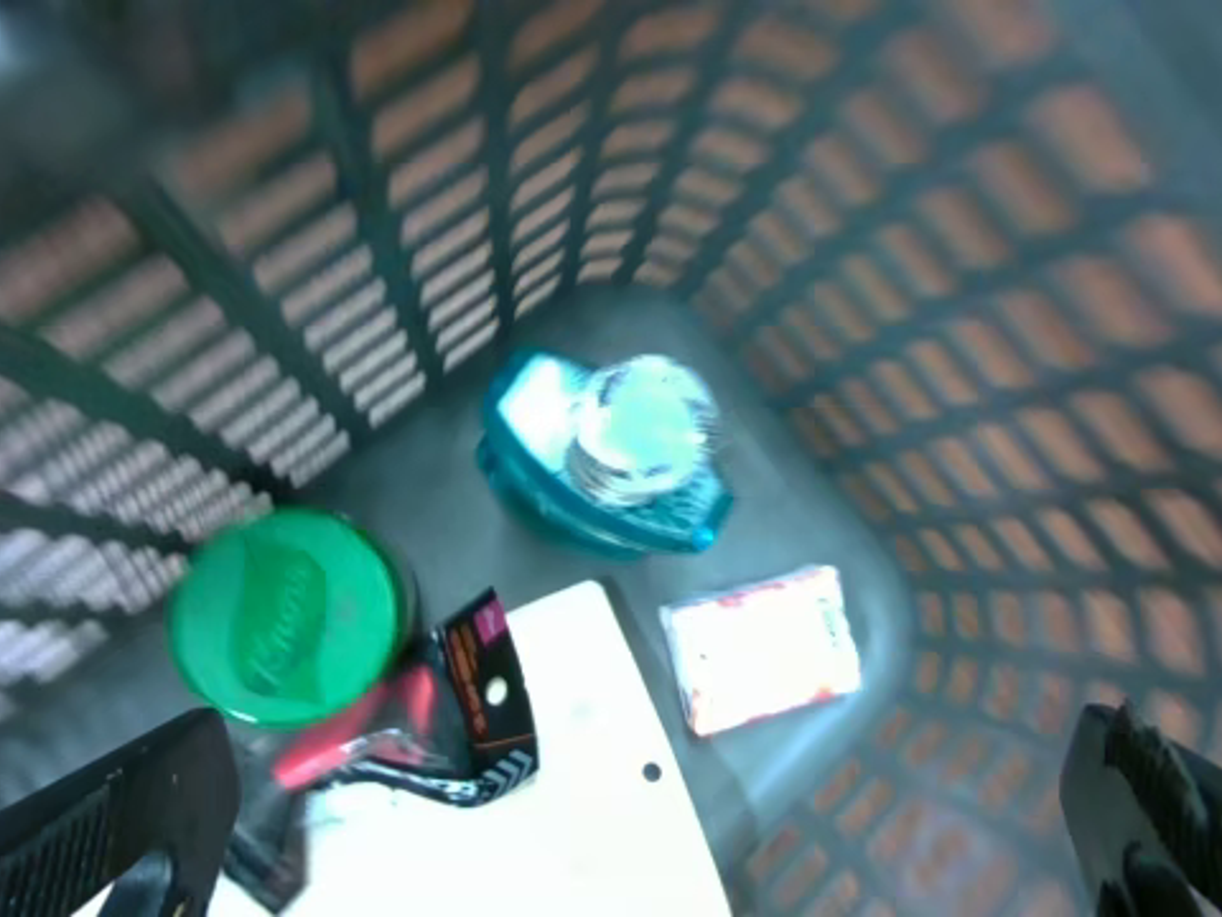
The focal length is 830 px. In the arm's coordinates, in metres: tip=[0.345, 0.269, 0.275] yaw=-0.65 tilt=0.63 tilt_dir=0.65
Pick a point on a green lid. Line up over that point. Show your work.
Green lid: at (286, 607)
Spot straight below the gripper: (532, 632)
Gap right in the picture ~ -0.078 m
Gap up in the picture ~ 0.011 m
Picture right, in the arm's axes = (cos(yaw), sin(yaw)) = (cos(-0.65), sin(-0.65)) = (0.796, -0.605)
Picture up, in the arm's axes = (-sin(yaw), cos(yaw)) = (0.605, 0.796)
Move = gap right * picture right + gap up * picture up = -0.078 * (0.796, -0.605) + 0.011 * (0.605, 0.796) = (-0.055, 0.056) m
New position = tip + move = (0.345, 0.269) + (-0.055, 0.056) = (0.290, 0.325) m
Length of the move = sqrt((-0.055)**2 + 0.056**2) = 0.078 m
Lined up before moving (within 0.02 m)? 0.078 >= 0.02, so no
